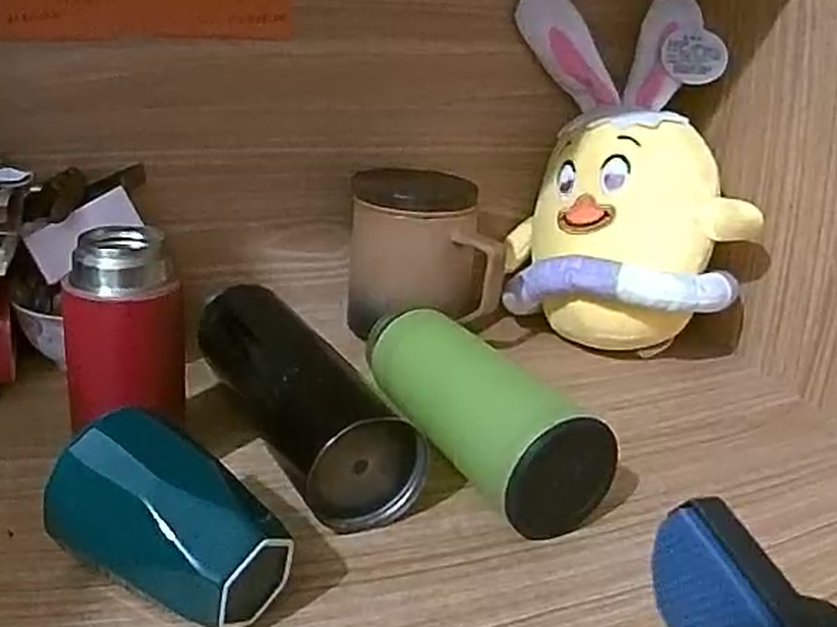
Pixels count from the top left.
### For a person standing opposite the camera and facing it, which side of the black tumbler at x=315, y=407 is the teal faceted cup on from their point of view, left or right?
right

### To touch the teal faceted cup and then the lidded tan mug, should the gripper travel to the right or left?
right

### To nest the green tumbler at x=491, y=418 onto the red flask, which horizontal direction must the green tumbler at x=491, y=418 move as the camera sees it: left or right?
left

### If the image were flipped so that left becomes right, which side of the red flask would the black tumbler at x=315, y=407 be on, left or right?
left

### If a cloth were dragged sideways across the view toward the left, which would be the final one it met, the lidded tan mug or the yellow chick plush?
the lidded tan mug

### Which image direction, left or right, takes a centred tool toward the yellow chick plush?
right

